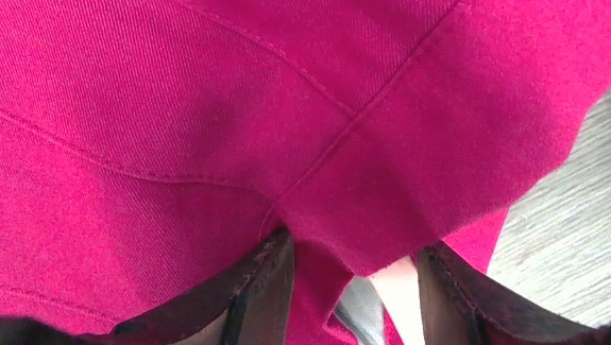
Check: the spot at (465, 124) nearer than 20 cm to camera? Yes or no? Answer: yes
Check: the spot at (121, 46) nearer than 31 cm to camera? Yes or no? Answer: yes
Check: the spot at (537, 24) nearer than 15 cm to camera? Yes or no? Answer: yes
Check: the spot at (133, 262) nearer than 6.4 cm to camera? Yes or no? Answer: no
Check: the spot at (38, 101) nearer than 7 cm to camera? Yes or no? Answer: no
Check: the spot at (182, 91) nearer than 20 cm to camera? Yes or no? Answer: yes
